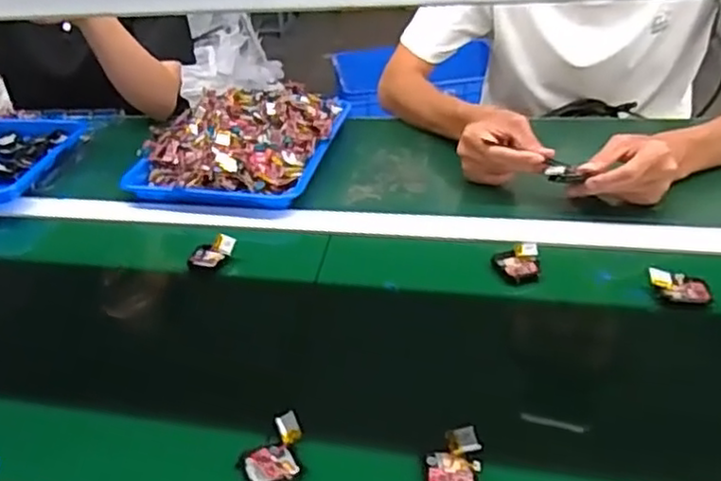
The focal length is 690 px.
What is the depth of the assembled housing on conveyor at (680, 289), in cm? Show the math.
Endpoints: (649, 282), (713, 297)
Actual span ≈ 6.2 cm
Span in pixels = √((713 - 649)² + (297 - 282)²) = 66 px
Depth = focal length × actual span / span in pixels = 690 × 6.2 / 66 = 64.8 cm
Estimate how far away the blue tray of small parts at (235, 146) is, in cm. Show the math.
Endpoints: (120, 188), (347, 108)
Actual span ≈ 33.5 cm
Span in pixels = √((347 - 120)² + (188 - 108)²) = 241 px
Depth = focal length × actual span / span in pixels = 690 × 33.5 / 241 = 95.9 cm
